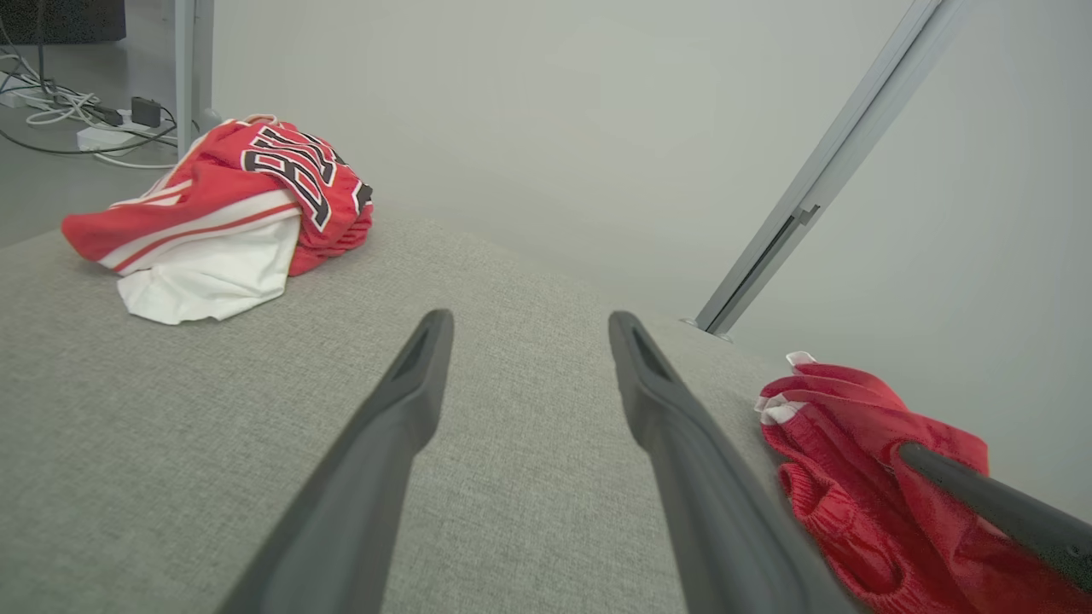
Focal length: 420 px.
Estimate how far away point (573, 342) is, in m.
0.334
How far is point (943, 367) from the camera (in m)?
0.721
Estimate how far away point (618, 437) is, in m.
0.263
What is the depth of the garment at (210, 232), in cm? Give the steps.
Physical size ~ 15.6 cm
Edge pixels: (118, 288), (337, 157)
Size in pixels = sqrt((337 - 118)**2 + (288 - 157)**2) = 255 px
Distance = focal length * physical size / size in pixels = 420 * 15.6 / 255 = 25.7 cm
